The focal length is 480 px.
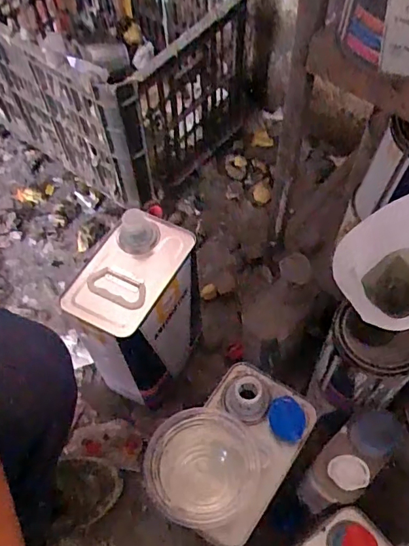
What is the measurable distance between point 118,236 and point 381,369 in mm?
349

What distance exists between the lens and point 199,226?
954 millimetres

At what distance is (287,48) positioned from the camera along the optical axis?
37.33 inches

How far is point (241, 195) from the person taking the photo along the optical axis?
3.221 feet

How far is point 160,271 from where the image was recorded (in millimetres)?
588

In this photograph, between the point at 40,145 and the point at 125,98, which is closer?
the point at 125,98

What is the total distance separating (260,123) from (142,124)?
1.188 feet

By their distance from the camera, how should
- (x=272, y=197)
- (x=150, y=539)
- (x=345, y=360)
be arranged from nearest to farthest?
(x=345, y=360) < (x=150, y=539) < (x=272, y=197)

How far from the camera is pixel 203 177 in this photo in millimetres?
980

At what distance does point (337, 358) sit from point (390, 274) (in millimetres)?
120

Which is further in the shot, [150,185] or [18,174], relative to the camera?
[18,174]

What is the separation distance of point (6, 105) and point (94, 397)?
0.59m

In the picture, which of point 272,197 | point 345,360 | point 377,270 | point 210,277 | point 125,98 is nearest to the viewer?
point 377,270

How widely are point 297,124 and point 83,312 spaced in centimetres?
66.0

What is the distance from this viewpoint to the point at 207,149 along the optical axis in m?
0.97

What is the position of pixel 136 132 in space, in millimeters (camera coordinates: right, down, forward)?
(-109, -222, 810)

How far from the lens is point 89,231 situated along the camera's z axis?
2.968ft

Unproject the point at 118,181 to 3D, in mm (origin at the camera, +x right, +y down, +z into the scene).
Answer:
(-152, -159, 880)

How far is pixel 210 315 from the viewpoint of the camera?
84.6 centimetres

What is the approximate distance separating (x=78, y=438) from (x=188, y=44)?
0.63m

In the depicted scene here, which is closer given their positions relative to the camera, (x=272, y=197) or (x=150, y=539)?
(x=150, y=539)

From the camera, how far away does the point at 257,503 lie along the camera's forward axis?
1.459 feet

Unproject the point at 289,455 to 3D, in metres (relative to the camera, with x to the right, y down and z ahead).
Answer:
(0.088, 0.190, 0.485)
